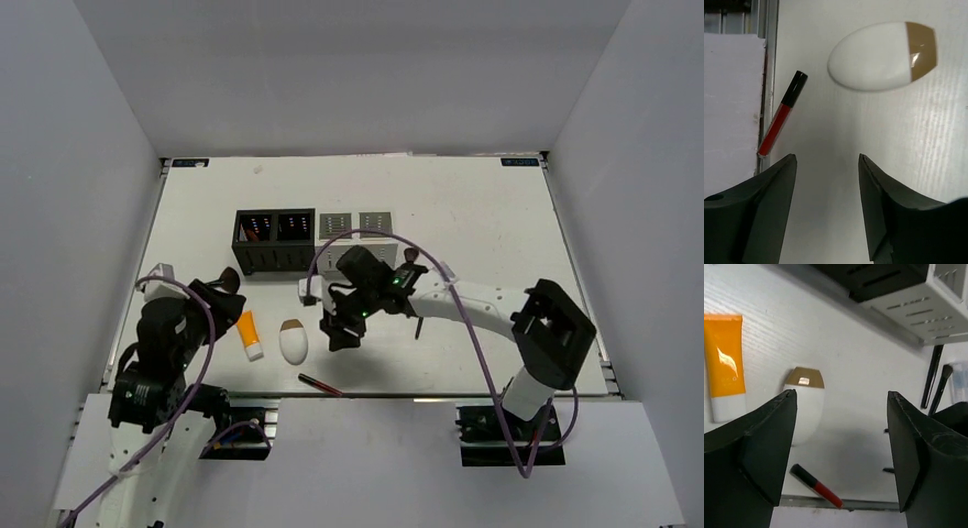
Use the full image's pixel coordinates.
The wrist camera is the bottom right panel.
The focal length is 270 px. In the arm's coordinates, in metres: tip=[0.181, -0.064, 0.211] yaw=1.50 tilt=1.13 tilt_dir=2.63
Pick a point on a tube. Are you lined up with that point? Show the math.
Tube: pixel (722, 364)
Going straight down, the gripper lands at: (731, 390)
Offset right in the image ≈ -0.009 m
Offset up in the image ≈ 0.029 m
Image right, in the arm's axes = (cos(yaw), sin(yaw)) = (cos(1.50), sin(1.50)) = (0.071, 0.997)
Image up, in the arm's axes = (-sin(yaw), cos(yaw)) = (-0.997, 0.071)
Move = offset right · image right + offset up · image up = -0.009 · (0.071, 0.997) + 0.029 · (-0.997, 0.071) = (-0.030, -0.007) m
Goal = tip + move = (0.181, -0.064) + (-0.030, -0.007) = (0.151, -0.071) m
Length of the move = √((-0.030)² + (-0.007)²) = 0.031 m
Lined up (within 0.02 m)? 0.031 ≥ 0.02, so no
